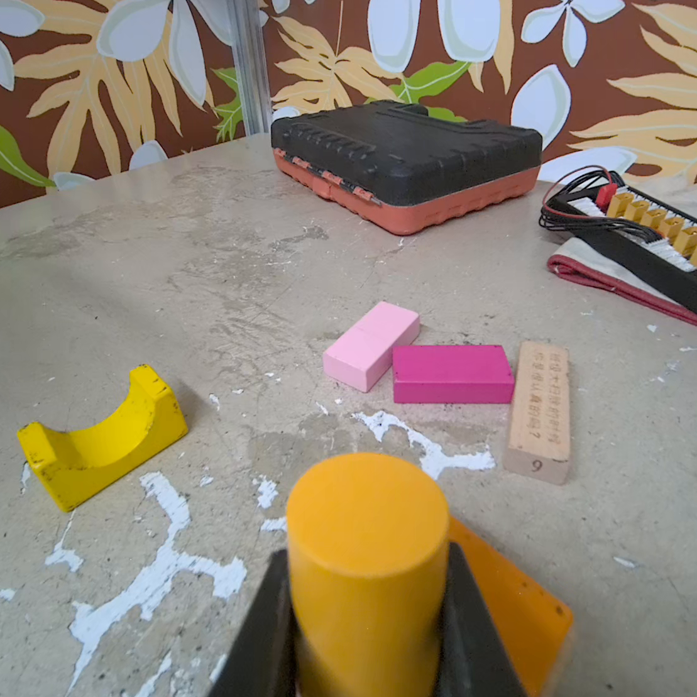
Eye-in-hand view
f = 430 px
From the camera's view, is it untrue that the orange cylinder at (369, 520) is not to the right of the small plain wood block at (540, 428)?
no
If the small plain wood block at (540, 428) slid into the orange cylinder at (369, 520), which way would the orange cylinder at (369, 520) get knocked from the camera's view, right or left?
left
